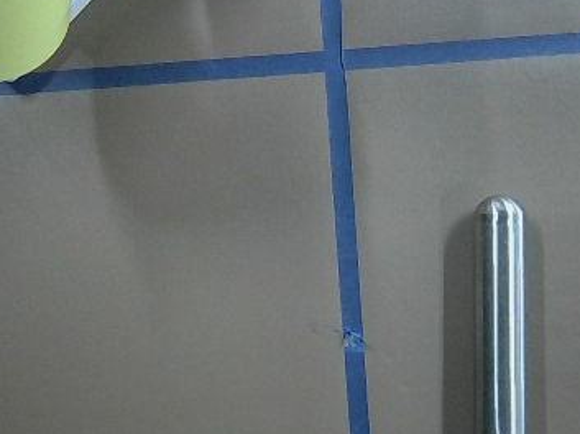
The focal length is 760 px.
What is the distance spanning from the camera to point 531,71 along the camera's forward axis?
1.214ft

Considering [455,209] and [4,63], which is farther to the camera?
[455,209]

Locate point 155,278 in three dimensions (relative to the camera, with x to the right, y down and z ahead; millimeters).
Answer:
(-65, 30, 367)

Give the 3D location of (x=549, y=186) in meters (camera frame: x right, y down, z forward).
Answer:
(0.125, -0.014, 0.370)

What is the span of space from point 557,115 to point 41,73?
24.6cm

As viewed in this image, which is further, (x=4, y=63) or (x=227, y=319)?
(x=227, y=319)

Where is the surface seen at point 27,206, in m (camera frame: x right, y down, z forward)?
(-0.125, -0.005, 0.366)

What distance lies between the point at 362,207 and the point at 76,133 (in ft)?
0.461

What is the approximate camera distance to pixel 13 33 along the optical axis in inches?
10.44

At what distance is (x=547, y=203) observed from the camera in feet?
1.213

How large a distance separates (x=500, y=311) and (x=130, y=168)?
0.615 ft

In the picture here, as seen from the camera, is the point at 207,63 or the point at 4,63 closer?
the point at 4,63

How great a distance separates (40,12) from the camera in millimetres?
266

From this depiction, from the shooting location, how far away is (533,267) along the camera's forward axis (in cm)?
36.9

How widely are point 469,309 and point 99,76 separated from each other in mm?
209

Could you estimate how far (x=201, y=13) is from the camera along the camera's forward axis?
0.368m

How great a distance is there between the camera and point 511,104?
1.213 ft

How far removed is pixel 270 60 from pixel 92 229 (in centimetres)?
11.7

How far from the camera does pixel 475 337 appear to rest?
366mm

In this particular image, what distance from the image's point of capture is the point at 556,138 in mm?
370

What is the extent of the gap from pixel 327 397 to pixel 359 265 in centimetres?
6.6
